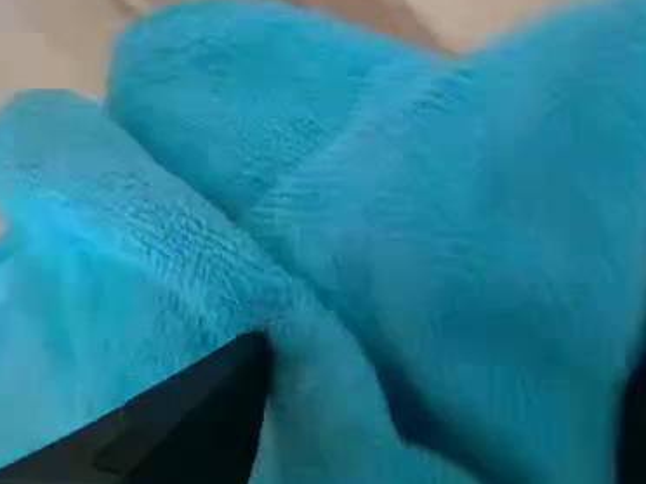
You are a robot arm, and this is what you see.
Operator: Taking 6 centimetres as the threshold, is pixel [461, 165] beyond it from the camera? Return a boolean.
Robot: True
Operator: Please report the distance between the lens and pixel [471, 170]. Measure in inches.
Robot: 3.9 inches
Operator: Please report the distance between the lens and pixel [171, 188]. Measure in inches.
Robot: 4.7 inches
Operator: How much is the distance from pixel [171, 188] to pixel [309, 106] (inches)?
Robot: 1.3 inches
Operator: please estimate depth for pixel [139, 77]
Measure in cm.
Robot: 13.8 centimetres
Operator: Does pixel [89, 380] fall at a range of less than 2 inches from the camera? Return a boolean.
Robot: False
